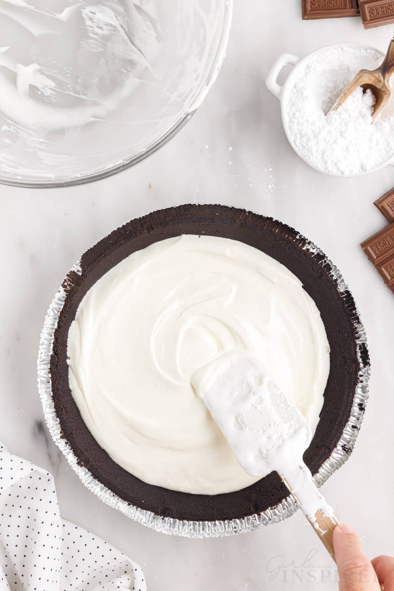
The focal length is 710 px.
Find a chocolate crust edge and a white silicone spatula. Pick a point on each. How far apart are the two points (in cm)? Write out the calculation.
Chocolate crust edge: pixel (314, 286), depth ≈ 52.0 cm
White silicone spatula: pixel (264, 429), depth ≈ 47.5 cm
Difference across the image ≈ 10.5 cm
Depth difference = 52.0 − 47.5 = 4.5 cm
Distance = √(difference across the image² + depth difference²) = √(10.5² + 4.5²) = 11.4 cm
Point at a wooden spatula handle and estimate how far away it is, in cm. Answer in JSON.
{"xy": [326, 529], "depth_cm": 45.1}
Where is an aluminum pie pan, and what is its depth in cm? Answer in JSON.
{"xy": [221, 524], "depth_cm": 50.5}
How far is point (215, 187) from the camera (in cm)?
53.9
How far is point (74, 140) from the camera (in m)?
0.377
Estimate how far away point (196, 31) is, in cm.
36.1
